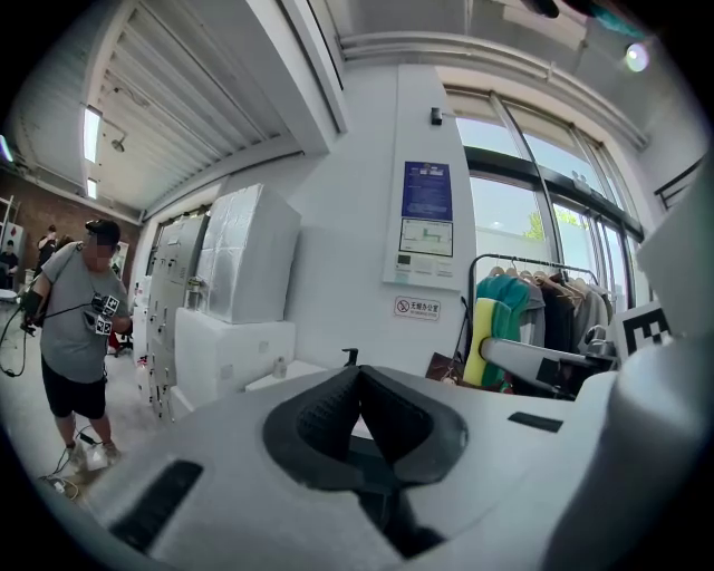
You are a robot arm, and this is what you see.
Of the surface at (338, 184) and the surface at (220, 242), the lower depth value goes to the surface at (220, 242).
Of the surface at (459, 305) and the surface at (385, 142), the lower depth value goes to the surface at (459, 305).
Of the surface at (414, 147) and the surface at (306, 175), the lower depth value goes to the surface at (414, 147).
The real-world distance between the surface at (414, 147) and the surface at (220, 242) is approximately 56 inches.
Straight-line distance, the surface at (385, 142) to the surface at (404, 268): 42 inches.
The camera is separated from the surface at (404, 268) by 35 inches.
